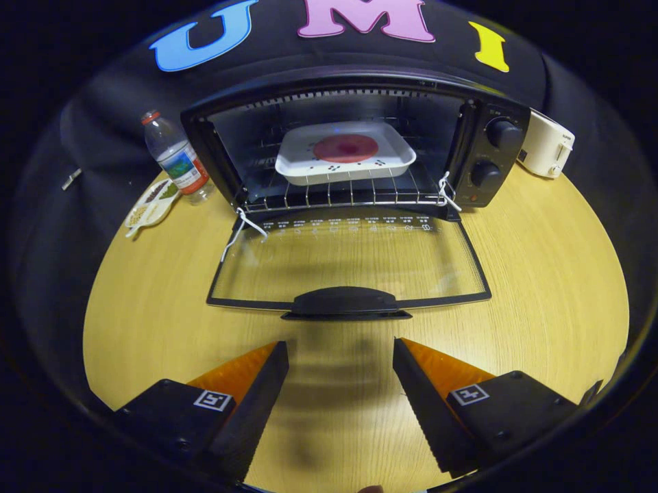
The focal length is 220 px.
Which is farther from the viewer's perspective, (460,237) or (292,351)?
(460,237)

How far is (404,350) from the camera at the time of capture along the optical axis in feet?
0.391

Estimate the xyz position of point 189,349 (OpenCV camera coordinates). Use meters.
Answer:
(-0.145, 0.119, 0.167)

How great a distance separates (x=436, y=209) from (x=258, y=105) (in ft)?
0.713

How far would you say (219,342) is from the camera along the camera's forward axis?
172mm

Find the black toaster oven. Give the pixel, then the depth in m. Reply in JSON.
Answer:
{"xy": [491, 157], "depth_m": 0.161}

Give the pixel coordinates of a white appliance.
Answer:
(546, 144)

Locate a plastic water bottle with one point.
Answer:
(176, 159)

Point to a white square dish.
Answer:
[344, 159]

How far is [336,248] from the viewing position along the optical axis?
22.9 centimetres

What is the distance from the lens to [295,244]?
0.236m

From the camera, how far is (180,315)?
7.58 inches

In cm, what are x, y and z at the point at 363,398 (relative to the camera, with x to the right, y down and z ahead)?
(2.5, 13.7, 13.2)

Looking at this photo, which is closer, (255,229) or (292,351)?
(292,351)

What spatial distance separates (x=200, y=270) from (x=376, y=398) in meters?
0.236

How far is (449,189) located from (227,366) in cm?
26.6

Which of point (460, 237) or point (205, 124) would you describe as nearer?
point (205, 124)

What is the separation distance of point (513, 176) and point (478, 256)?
0.978ft

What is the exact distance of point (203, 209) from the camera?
299 millimetres

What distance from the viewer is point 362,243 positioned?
231mm

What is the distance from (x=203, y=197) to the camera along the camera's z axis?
301 mm

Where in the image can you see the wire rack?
(340, 195)
